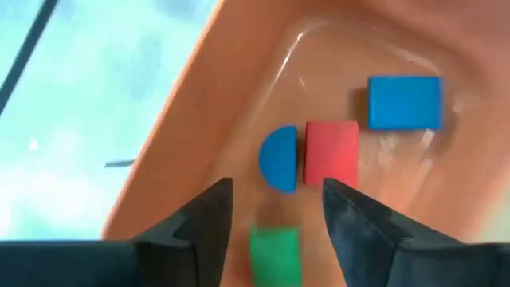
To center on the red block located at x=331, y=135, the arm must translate right.
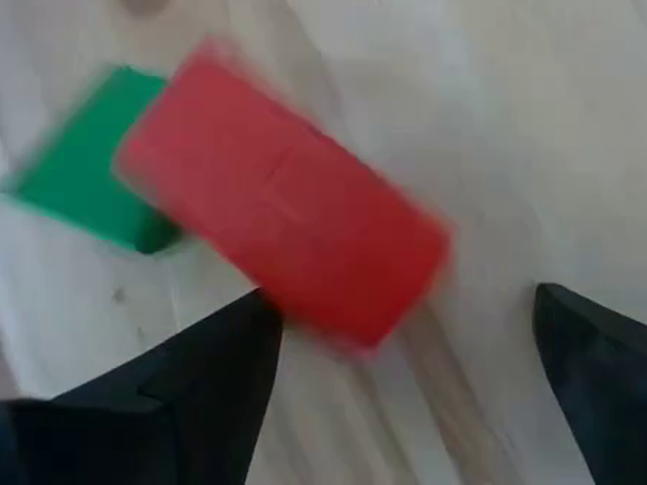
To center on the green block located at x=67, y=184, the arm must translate left.
